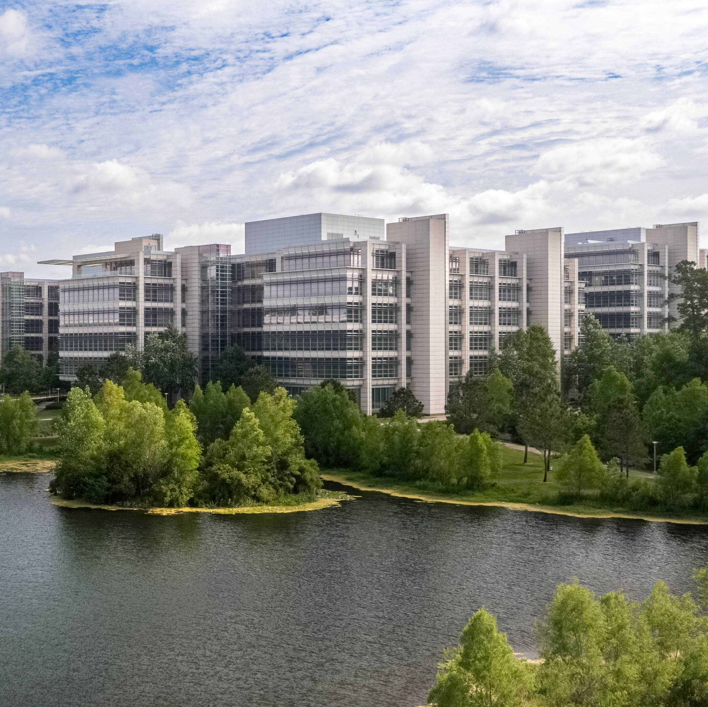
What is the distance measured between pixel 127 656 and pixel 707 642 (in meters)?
25.2

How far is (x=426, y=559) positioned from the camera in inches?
2314

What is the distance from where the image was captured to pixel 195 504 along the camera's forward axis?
74.9m

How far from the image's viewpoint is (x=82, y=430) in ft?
255

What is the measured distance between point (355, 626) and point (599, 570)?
17.8 metres

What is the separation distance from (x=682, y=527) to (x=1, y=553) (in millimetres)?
47823

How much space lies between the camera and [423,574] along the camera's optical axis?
182 ft

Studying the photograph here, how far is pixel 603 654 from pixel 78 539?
132ft

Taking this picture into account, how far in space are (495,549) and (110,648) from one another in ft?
91.1

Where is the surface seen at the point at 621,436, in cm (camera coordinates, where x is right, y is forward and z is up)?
(2336, 7962, -726)

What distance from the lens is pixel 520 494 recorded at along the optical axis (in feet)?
258

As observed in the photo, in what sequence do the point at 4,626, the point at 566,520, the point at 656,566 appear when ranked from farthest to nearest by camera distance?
the point at 566,520 > the point at 656,566 > the point at 4,626

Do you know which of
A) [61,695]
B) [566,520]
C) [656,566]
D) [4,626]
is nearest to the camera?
[61,695]

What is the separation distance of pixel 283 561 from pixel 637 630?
88.4 feet

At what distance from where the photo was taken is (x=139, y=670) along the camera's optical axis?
4047 centimetres

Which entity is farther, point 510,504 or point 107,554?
point 510,504

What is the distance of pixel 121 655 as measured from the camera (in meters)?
42.1

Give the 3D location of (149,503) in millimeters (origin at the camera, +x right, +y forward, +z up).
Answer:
(-16742, 74625, -12244)

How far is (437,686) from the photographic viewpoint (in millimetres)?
32688

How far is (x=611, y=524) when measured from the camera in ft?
226

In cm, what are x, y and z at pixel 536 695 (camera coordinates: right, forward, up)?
(668, 3331, -1250)

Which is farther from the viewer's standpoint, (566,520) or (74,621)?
(566,520)

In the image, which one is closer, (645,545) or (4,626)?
(4,626)
